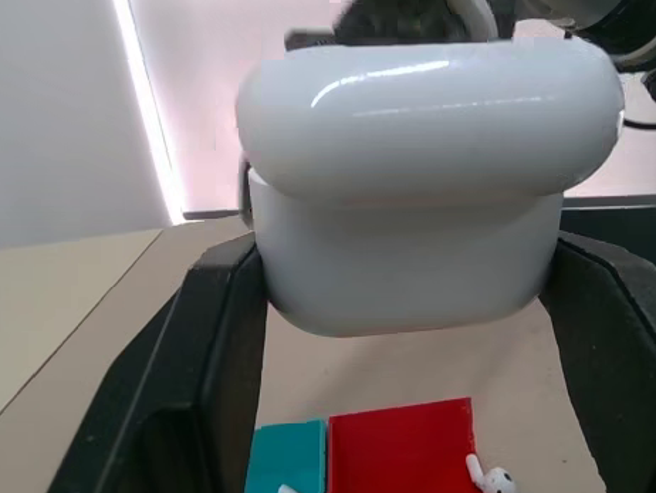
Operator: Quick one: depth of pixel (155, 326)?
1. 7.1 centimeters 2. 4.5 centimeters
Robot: 1.
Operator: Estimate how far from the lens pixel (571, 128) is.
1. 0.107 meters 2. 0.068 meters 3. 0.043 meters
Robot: 2.
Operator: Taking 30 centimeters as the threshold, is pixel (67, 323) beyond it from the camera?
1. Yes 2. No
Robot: 1.
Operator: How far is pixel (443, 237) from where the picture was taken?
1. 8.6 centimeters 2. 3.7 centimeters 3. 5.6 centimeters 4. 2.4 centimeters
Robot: 1.
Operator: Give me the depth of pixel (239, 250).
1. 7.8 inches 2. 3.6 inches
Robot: 2.
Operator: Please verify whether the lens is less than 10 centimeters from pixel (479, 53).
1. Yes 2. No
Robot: 1.
